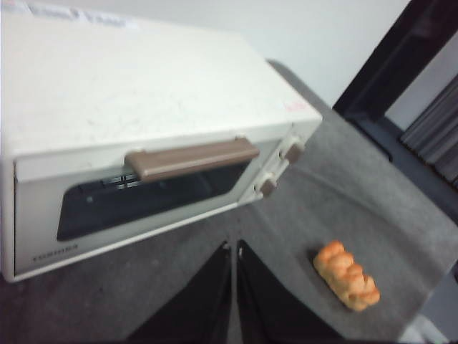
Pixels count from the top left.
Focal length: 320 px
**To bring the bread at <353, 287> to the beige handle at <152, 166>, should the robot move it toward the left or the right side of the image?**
left

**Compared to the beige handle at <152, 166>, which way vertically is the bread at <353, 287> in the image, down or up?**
down

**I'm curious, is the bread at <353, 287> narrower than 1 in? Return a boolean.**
false

